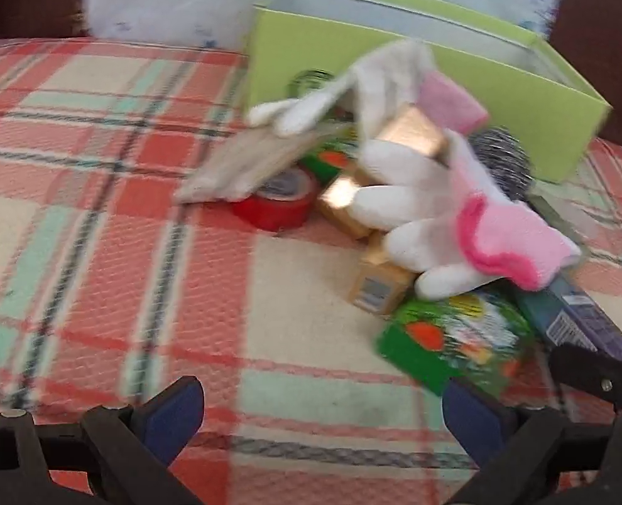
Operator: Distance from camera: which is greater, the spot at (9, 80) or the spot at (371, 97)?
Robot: spot at (9, 80)
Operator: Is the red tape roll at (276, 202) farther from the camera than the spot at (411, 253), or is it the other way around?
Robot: red tape roll at (276, 202)
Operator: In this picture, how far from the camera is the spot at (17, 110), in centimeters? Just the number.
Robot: 29.5
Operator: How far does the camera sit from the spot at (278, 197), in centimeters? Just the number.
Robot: 24.9
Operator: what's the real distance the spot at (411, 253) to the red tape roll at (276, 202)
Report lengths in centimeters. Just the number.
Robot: 8.2
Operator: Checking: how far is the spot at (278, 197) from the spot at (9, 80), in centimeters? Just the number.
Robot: 28.6
